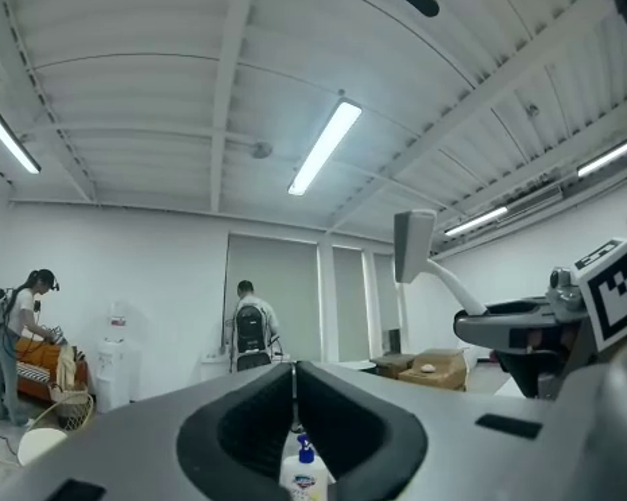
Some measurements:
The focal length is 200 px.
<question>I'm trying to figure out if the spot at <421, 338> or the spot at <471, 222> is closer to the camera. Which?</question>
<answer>the spot at <471, 222></answer>
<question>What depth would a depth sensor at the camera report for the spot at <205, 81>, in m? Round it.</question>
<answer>1.2 m</answer>
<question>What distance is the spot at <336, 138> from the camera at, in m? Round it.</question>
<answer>1.5 m</answer>
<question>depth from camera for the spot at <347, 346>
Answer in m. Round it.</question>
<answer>3.2 m</answer>
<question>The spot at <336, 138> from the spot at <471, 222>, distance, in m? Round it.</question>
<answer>2.9 m</answer>
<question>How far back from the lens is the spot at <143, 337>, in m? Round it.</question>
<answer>1.9 m</answer>
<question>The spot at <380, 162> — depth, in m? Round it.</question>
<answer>2.2 m</answer>
